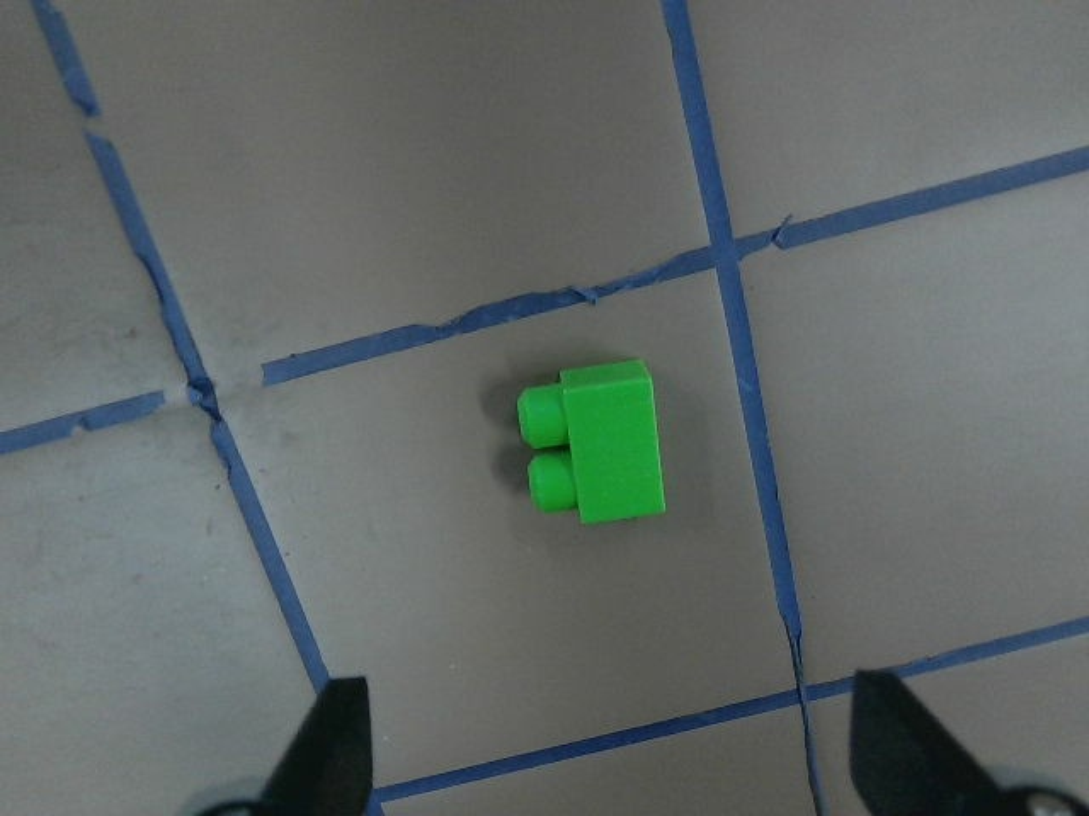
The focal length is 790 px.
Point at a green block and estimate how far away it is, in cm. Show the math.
Position in the image: (596, 417)
Edges: (581, 368), (601, 520)
Size in the image = sqrt((601 - 581)^2 + (520 - 368)^2) = 153 px
Real size: about 6.7 cm
Distance = focal length * real size / size in the image = 790 * 6.7 / 153 = 34.6 cm
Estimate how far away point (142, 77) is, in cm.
31.2
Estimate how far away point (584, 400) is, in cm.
32.8
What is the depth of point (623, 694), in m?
0.414
